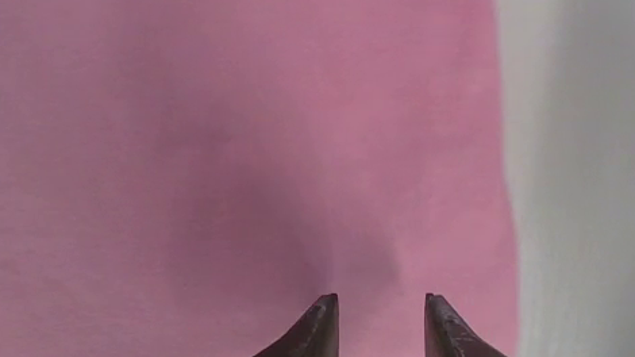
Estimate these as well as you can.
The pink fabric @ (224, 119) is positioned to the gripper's left.
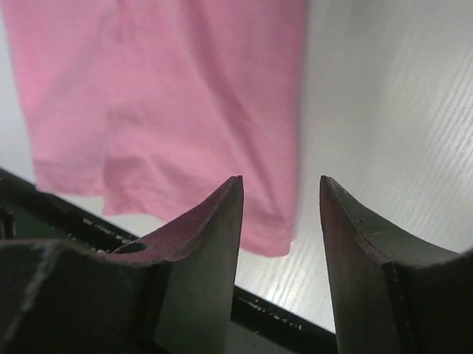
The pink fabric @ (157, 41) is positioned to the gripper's left.
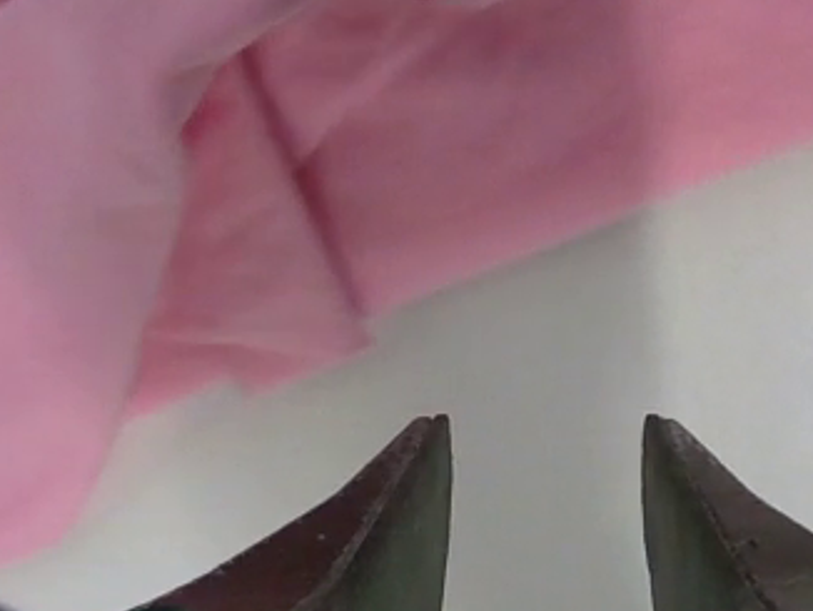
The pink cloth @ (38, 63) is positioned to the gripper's left.
